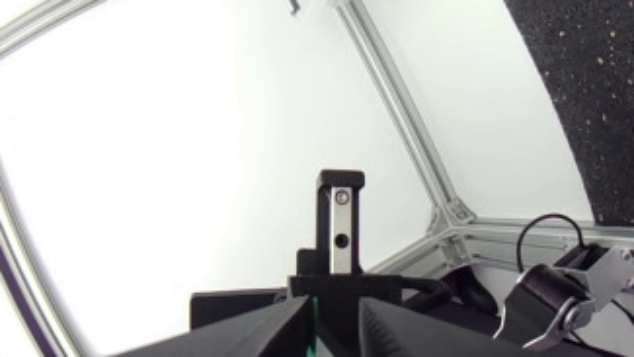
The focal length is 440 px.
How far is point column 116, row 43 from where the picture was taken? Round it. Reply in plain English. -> 29 inches.
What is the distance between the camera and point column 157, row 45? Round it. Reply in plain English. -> About 30 inches.
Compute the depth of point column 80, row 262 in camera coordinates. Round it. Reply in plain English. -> Roughly 27 inches.
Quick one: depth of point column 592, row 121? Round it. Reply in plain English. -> 16 inches, roughly.
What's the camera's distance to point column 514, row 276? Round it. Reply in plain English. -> Depth: 28 inches.
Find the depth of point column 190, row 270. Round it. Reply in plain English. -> I'd estimate 29 inches.
